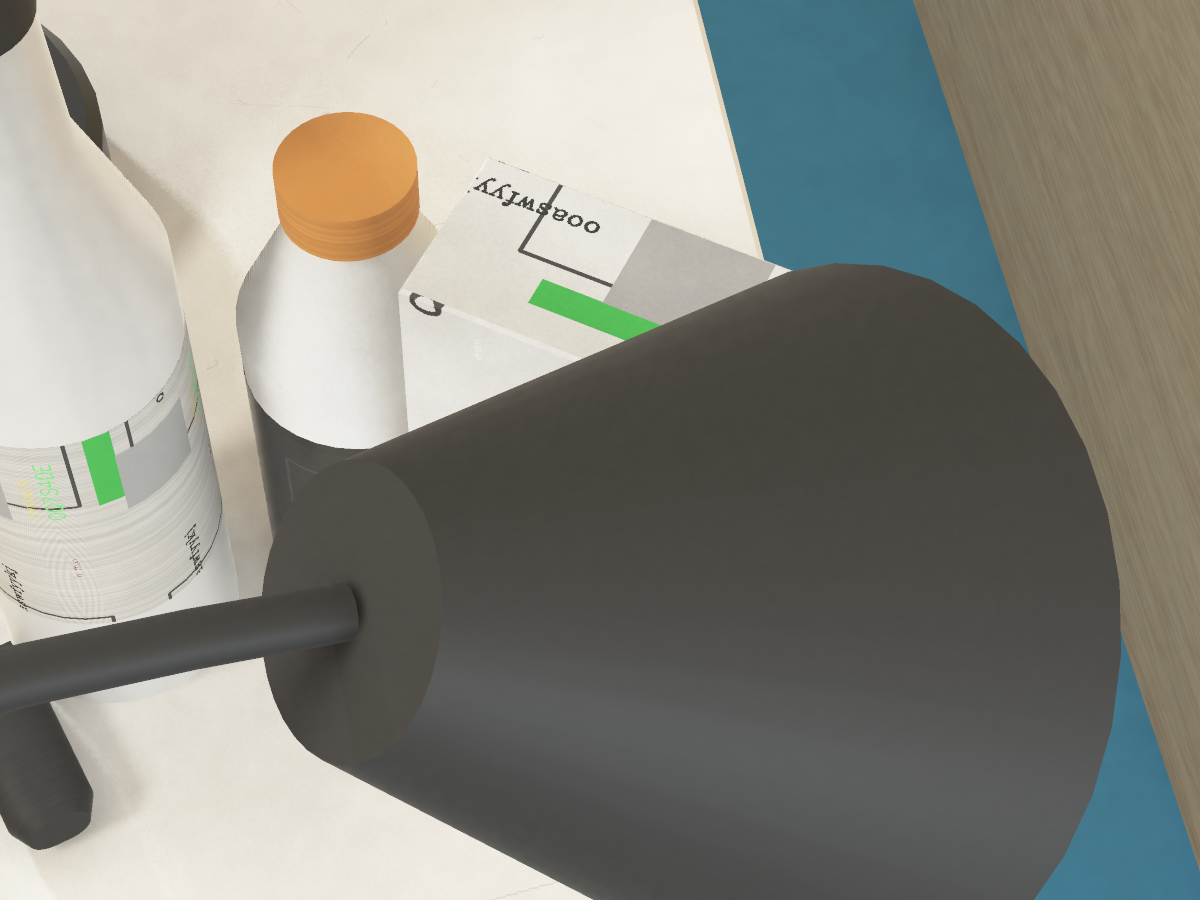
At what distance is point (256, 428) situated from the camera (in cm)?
53.5

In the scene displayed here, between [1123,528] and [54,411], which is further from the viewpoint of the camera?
[1123,528]

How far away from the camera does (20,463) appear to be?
19.36 inches

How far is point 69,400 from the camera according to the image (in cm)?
47.6

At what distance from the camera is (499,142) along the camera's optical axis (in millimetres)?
691

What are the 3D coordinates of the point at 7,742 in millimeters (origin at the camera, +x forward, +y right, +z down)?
(556, -143, 71)

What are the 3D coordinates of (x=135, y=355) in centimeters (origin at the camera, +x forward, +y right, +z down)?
(47.9, -9.7, -2.0)

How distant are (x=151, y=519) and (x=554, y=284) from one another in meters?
0.13

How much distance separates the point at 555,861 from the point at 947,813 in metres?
0.05

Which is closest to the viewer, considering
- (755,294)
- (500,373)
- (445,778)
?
(445,778)

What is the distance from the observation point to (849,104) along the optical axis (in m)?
1.64

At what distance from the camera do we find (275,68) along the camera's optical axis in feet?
2.32

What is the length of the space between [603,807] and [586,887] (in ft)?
0.09

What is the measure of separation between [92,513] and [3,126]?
0.11m

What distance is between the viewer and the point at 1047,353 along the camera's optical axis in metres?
1.48

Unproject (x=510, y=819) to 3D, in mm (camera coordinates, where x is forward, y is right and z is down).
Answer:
(304, -12, 49)

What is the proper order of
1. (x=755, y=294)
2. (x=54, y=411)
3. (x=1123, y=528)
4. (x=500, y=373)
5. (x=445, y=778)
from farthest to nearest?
(x=1123, y=528) > (x=54, y=411) > (x=500, y=373) > (x=755, y=294) > (x=445, y=778)

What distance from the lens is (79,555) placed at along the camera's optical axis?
1.717 feet

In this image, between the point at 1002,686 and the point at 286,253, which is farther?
the point at 286,253

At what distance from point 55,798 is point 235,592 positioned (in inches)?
2.91

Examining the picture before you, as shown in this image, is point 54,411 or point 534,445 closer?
point 534,445

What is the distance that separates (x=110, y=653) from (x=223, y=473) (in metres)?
0.34

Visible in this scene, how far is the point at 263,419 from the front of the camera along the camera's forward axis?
1.716ft
